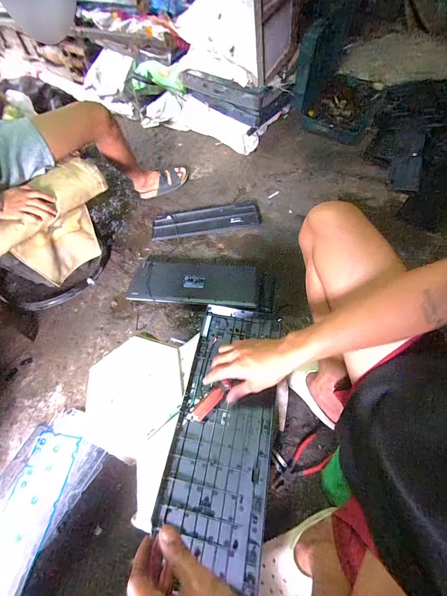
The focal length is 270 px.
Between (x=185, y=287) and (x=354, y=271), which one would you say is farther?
(x=185, y=287)

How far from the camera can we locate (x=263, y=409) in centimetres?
49.4

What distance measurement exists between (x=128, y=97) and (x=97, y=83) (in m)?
0.222

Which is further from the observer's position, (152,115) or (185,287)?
(152,115)

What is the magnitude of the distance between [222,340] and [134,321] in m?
0.448

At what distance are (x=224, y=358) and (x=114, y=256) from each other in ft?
2.568

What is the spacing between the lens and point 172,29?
1124 mm

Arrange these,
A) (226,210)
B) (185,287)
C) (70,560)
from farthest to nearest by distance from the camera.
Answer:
1. (226,210)
2. (185,287)
3. (70,560)

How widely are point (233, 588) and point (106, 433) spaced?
31.1cm

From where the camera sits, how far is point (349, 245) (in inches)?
18.54

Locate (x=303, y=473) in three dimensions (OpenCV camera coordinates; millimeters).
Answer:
(189, 412, 631)

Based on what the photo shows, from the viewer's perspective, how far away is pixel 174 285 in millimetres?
905

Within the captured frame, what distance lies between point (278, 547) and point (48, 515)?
1.733 feet

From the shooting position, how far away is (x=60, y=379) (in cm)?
80.5

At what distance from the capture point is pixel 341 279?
0.498 m

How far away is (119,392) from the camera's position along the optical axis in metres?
0.535

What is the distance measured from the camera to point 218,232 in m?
1.073

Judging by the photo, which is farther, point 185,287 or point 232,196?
point 232,196

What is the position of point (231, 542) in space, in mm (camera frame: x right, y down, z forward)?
(12, 358, 394)

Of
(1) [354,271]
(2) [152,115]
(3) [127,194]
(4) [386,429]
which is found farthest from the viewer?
(2) [152,115]

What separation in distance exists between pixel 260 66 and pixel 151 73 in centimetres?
54.9

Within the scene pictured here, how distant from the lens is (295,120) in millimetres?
1285

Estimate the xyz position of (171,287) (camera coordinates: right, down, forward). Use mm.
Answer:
(-176, -36, 901)
